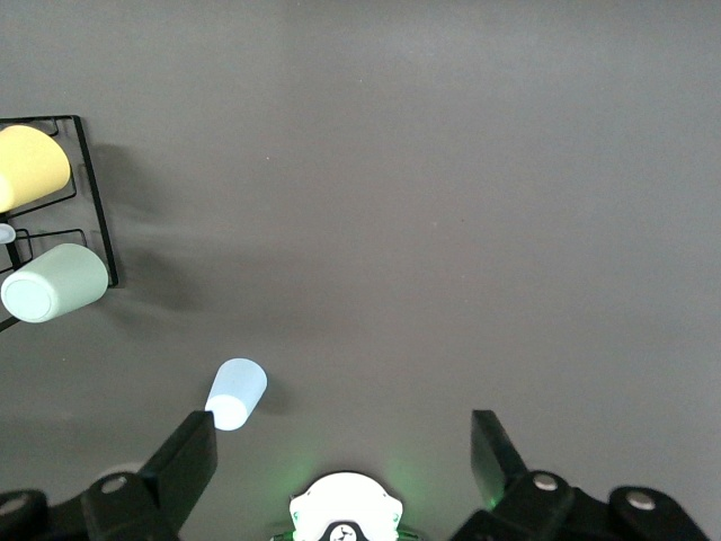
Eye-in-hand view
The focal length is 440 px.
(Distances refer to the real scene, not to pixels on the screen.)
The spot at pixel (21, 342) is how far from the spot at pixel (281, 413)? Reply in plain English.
Roughly 0.395 meters.
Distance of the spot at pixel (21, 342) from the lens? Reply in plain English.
It's roughly 0.637 meters from the lens.
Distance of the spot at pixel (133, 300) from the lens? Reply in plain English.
It's about 0.617 meters away.
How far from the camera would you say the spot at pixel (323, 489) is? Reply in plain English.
Approximately 0.693 meters.
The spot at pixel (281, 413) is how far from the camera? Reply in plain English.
Roughly 0.683 meters.
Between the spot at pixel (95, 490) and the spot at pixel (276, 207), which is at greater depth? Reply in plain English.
The spot at pixel (276, 207), I'd say.
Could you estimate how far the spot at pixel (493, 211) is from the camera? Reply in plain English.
It's about 0.579 meters away.
